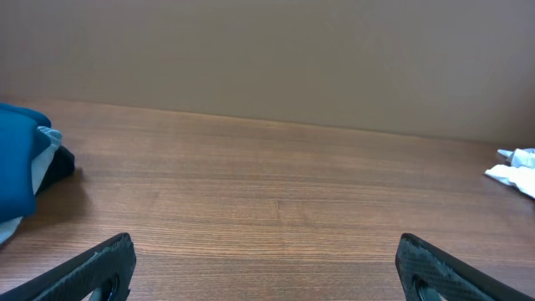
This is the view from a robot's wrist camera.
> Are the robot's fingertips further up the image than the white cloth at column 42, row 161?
No.
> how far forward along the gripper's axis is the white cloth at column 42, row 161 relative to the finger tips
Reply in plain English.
Looking down the gripper's axis, the fingertips are behind the white cloth at column 42, row 161 by 187 mm.
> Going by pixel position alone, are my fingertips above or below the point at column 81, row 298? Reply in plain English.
The fingertips appear above the point at column 81, row 298 in the camera image.
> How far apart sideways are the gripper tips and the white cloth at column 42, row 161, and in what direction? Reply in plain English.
Centering the tool tip on the white cloth at column 42, row 161 calls for a sideways translation of 247 mm left.
